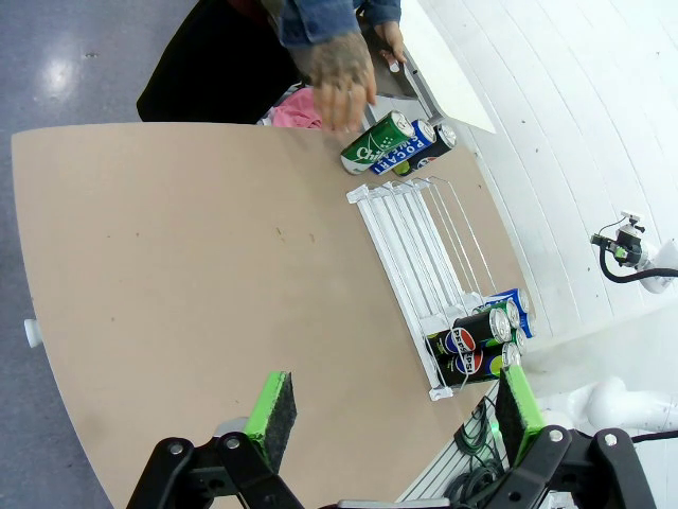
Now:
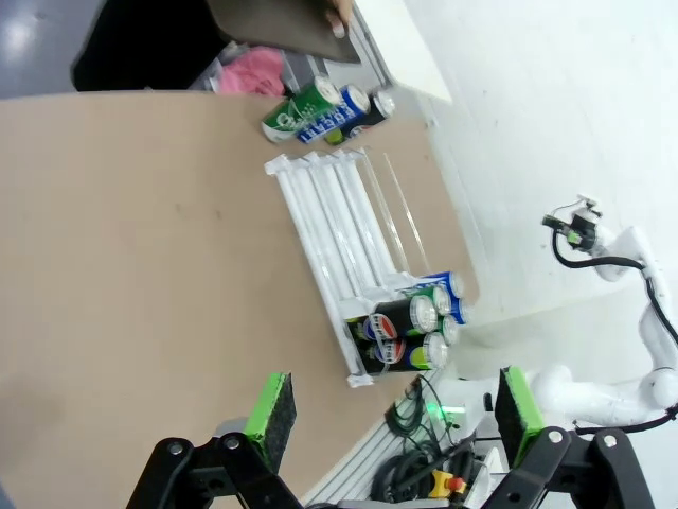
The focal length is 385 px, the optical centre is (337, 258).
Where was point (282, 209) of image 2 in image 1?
[365, 235]
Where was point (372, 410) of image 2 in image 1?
[447, 427]
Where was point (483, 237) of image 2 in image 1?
[532, 263]
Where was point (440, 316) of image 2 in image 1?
[512, 328]
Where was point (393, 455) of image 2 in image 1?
[461, 473]
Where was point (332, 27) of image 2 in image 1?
[388, 63]
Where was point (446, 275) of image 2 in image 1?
[514, 291]
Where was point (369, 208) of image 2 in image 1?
[437, 234]
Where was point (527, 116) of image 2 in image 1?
[566, 140]
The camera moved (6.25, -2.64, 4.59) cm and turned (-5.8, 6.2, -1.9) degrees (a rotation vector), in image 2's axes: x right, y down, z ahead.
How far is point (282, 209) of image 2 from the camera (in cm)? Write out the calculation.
In image 1: (365, 235)
Lens distortion: small
Corrected for the turn = (365, 235) rotated by (5.8, -6.2, 1.9) degrees = (325, 196)
Shift in x = 325 - 282 = 43 px
Pixels from centre = 325 - 337 = -12 px
Depth = (focal length * move right - pixels from centre * move ahead) / shift = (385 * 6.25 - (-12) * 4.59) / 43 = (2406.25 - (-55.08)) / 43 = 2461.33 / 43 = 57.2 cm
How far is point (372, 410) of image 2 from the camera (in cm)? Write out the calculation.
In image 1: (447, 427)
Lens distortion: too large to triangulate
Depth by eye ≈ 62.4 cm
